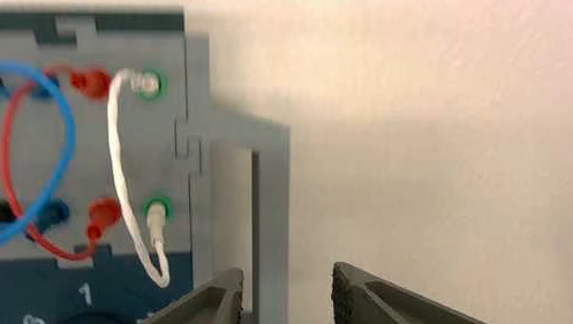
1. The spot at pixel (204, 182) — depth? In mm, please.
226 mm.
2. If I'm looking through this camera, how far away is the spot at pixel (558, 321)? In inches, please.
15.2 in.
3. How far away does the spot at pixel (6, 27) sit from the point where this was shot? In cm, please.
20.1 cm.
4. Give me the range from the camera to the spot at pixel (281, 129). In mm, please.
231 mm.
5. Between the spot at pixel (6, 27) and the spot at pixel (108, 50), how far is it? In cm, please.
4.2 cm.
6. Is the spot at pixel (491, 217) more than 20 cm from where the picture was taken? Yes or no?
Yes.
